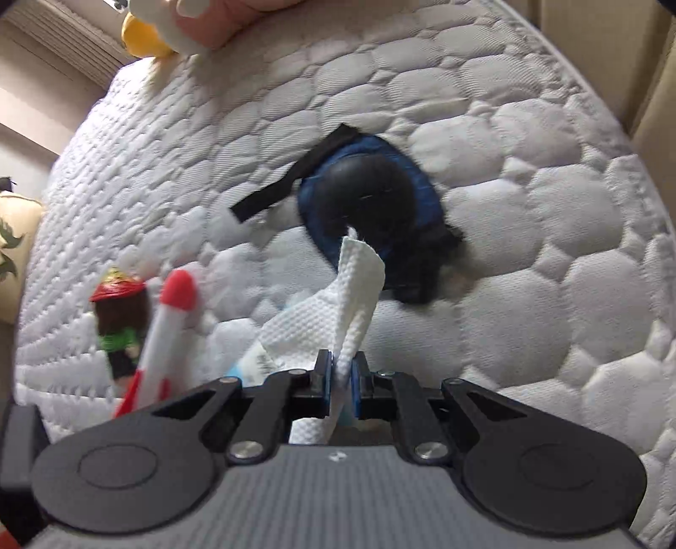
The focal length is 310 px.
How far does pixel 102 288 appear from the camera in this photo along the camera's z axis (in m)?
0.28

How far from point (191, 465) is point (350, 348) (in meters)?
0.09

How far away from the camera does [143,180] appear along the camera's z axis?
1.328 ft

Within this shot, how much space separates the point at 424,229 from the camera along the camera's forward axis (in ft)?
0.64

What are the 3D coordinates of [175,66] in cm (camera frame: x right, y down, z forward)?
(-37.5, -50.3, 52.5)

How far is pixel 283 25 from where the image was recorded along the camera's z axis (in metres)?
0.37

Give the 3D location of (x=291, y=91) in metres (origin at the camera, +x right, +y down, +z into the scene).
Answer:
(-0.053, -0.218, 0.306)

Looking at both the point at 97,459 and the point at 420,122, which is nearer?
the point at 97,459

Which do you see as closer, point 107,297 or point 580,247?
point 580,247

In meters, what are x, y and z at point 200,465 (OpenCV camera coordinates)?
(-0.026, 0.034, 0.048)

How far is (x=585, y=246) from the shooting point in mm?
157

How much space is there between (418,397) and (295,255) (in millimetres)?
182

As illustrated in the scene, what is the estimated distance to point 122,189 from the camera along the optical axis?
1.438ft

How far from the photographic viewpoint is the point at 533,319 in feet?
0.54

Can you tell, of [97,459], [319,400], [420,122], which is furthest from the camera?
[420,122]

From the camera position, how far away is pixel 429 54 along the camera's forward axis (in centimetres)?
24.2

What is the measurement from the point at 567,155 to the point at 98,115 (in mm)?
1357

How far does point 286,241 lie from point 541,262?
0.626 ft

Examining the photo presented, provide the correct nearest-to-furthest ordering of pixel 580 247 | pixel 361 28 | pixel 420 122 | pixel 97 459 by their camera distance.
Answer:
pixel 97 459 < pixel 580 247 < pixel 420 122 < pixel 361 28

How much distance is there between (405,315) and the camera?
198 mm

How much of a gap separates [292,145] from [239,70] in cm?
23.7

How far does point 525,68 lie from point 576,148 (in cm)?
10.0

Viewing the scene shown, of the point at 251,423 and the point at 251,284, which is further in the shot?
the point at 251,284
